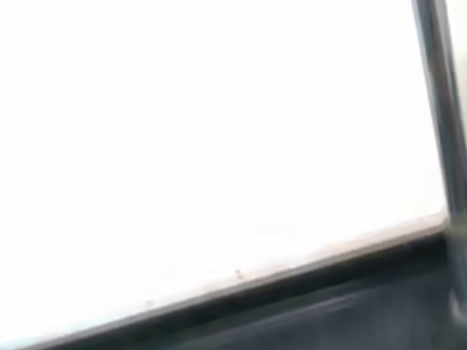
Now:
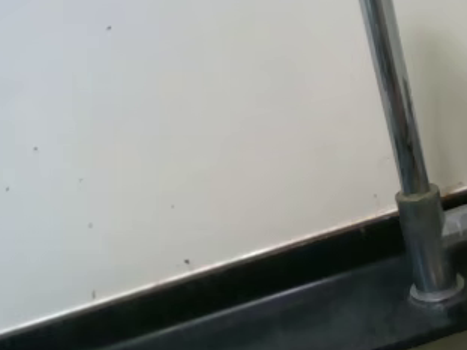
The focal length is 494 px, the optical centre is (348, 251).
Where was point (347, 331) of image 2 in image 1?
[393, 348]
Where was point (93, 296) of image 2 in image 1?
[149, 304]
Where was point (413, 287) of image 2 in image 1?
[456, 308]
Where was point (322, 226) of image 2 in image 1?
[366, 239]
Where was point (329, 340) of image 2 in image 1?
out of view
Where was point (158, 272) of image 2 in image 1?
[210, 280]
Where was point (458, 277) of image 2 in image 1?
out of view
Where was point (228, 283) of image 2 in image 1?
[277, 292]
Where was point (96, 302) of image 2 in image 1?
[153, 307]
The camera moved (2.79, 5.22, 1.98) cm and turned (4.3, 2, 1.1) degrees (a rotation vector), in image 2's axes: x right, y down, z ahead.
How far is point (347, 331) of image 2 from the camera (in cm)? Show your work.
In image 1: (393, 348)
Lens distortion: small
With the camera's turn undone = (393, 348) rotated by (-4.3, -2, -1.1) degrees = (379, 386)
Shift in y = 386 - 331 = 55 px
Pixels from centre = 386 - 251 = 135 px
Depth = (focal length * move down - pixels from centre * move ahead) / shift = (494 * 5.22 - 135 * 1.98) / 55 = (2578.68 - 267.3) / 55 = 2311.38 / 55 = 42.0 cm
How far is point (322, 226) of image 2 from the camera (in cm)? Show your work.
In image 1: (366, 239)
Lens distortion: small
With the camera's turn undone = (366, 239) rotated by (-4.3, -2, -1.1) degrees = (349, 276)
Shift in y = 276 - 226 = 50 px
Pixels from centre = 276 - 251 = 25 px
Depth = (focal length * move down - pixels from centre * move ahead) / shift = (494 * 5.22 - 25 * 1.98) / 50 = (2578.68 - 49.5) / 50 = 2529.18 / 50 = 50.6 cm
